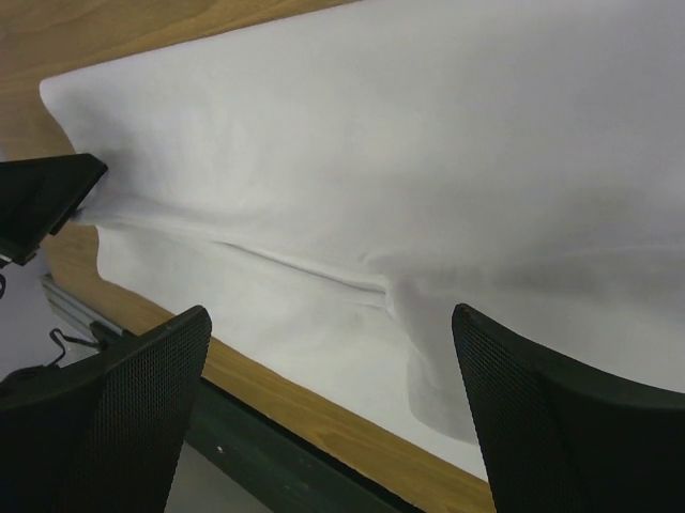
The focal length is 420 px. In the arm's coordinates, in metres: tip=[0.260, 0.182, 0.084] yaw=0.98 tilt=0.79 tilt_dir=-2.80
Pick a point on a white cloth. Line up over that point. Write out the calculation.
White cloth: at (431, 155)
Where the gripper would land: (426, 251)
Error right in the picture ≈ 0.000 m
Error up in the picture ≈ 0.045 m
Picture right, in the arm's axes = (cos(yaw), sin(yaw)) = (cos(0.98), sin(0.98)) = (0.557, 0.830)
Picture up, in the arm's axes = (-sin(yaw), cos(yaw)) = (-0.830, 0.557)
Move = error right × picture right + error up × picture up = 0.000 × (0.557, 0.830) + 0.045 × (-0.830, 0.557) = (-0.037, 0.025) m
Goal = tip + move = (0.260, 0.182) + (-0.037, 0.025) = (0.223, 0.207) m
Length of the move = √((-0.037)² + 0.025²) = 0.045 m
Already lined up (within 0.02 m)? 0.045 ≥ 0.02, so no
